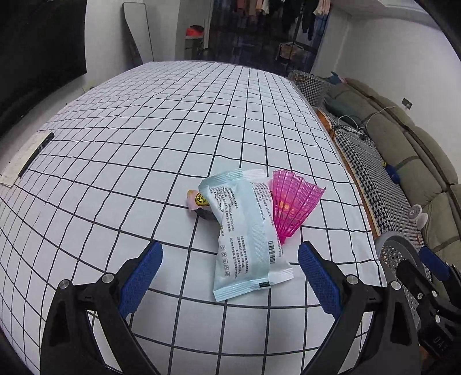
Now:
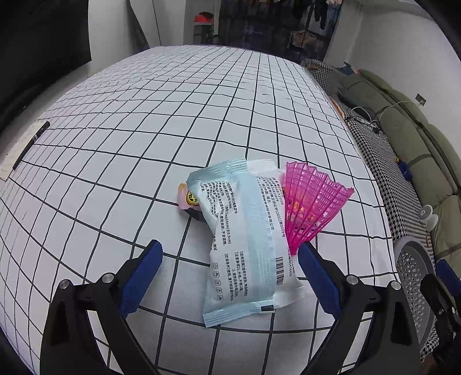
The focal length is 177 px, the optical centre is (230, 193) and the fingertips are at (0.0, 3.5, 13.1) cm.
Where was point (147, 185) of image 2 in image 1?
[159, 192]
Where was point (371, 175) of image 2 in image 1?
[351, 179]
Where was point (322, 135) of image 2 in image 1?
[305, 147]
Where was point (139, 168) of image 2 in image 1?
[150, 178]
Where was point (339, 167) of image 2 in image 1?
[321, 174]
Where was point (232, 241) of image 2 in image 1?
[235, 228]
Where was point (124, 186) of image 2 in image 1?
[138, 193]
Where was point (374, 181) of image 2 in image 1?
[355, 183]
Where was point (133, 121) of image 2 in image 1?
[139, 136]
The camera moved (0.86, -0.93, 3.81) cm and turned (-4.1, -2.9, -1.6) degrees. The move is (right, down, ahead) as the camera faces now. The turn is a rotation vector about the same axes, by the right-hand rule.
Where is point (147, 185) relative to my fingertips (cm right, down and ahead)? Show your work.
Same point in image 1: (159, 192)
Lens distortion: too large to triangulate
Depth ≈ 16.1 cm
Right of the camera ≈ -8.2 cm
Down from the camera ≈ -0.8 cm
Offset = (right, down, depth) - fingertips = (-8.2, -0.8, 16.1) - (0.0, 3.5, 13.1) = (-8.2, -4.3, 3.0) cm
Between the fingers? no
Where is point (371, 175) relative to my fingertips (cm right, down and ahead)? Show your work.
Same point in image 1: (351, 179)
Lens distortion: too large to triangulate
Depth ≈ 21.2 cm
Right of the camera ≈ 22.0 cm
Down from the camera ≈ -2.8 cm
Offset = (right, down, depth) - fingertips = (22.0, -2.8, 21.2) - (0.0, 3.5, 13.1) = (22.0, -6.3, 8.1) cm
Between the fingers? no
